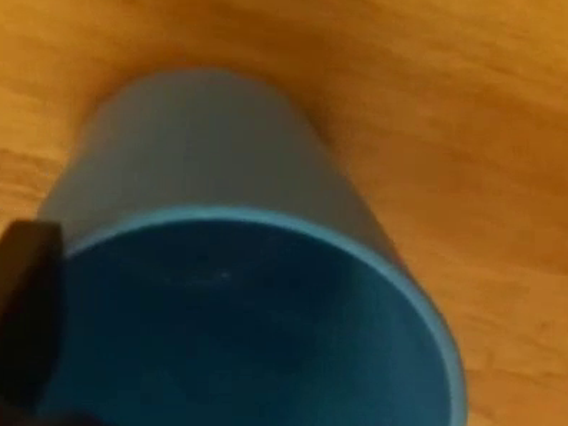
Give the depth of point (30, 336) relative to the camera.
13.1 cm
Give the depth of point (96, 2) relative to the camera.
21.7 cm
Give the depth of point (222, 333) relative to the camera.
22.6 cm
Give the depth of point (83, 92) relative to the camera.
22.7 cm
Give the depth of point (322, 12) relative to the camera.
22.3 cm
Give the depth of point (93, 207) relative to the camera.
15.5 cm
